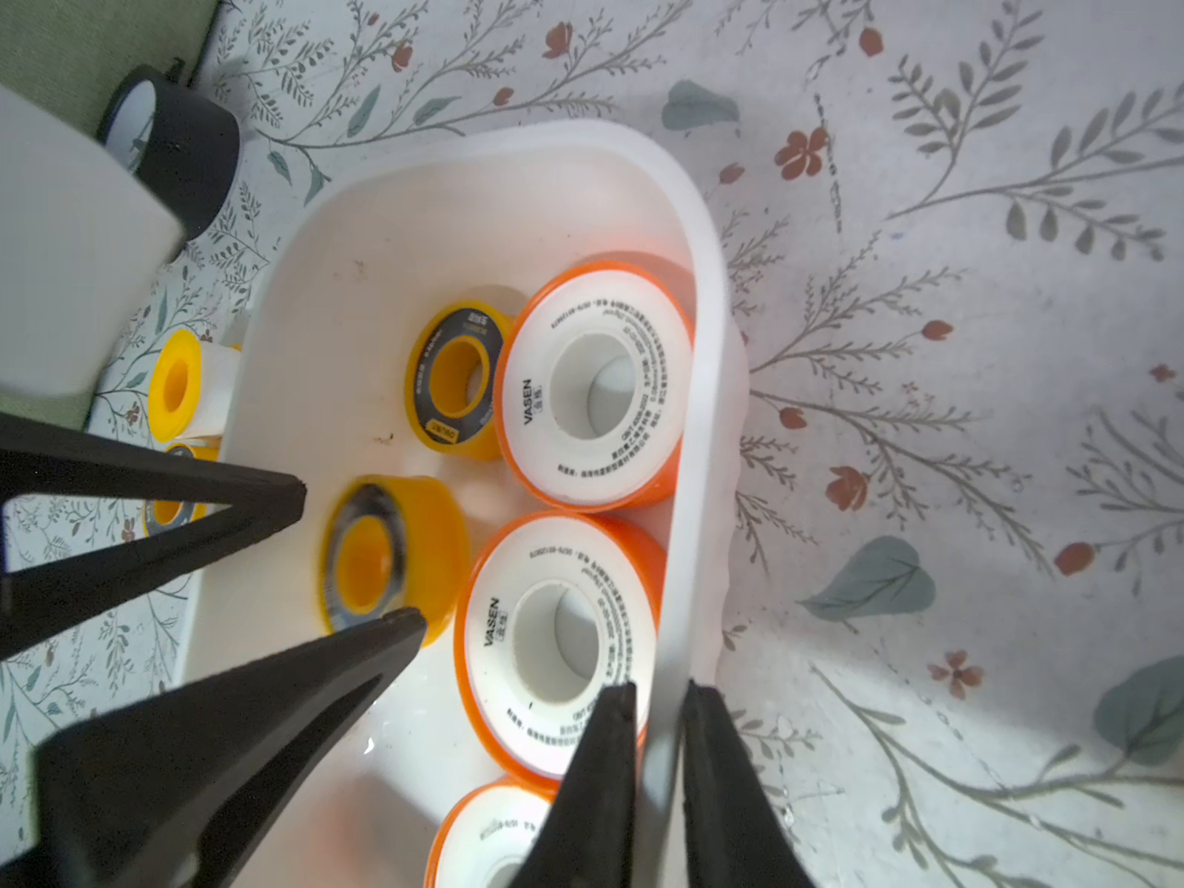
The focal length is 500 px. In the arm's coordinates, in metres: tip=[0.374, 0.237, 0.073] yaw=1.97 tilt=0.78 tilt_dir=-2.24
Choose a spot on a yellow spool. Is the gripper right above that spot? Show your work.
Yellow spool: pixel (459, 343)
Going straight down, the gripper lands at: (660, 718)
Offset right in the picture ≈ -0.098 m
Offset up in the picture ≈ 0.097 m
Picture right, in the arm's axes = (cos(yaw), sin(yaw)) = (cos(1.97), sin(1.97)) = (-0.389, 0.921)
Picture up, in the arm's axes = (-sin(yaw), cos(yaw)) = (-0.921, -0.389)
Move = offset right × picture right + offset up × picture up = -0.098 × (-0.389, 0.921) + 0.097 × (-0.921, -0.389) = (-0.051, -0.128) m
New position = tip + move = (0.374, 0.237) + (-0.051, -0.128) = (0.323, 0.109) m
Length of the move = √((-0.051)² + (-0.128)²) = 0.138 m
Lined up (within 0.02 m)? 0.138 ≥ 0.02, so no
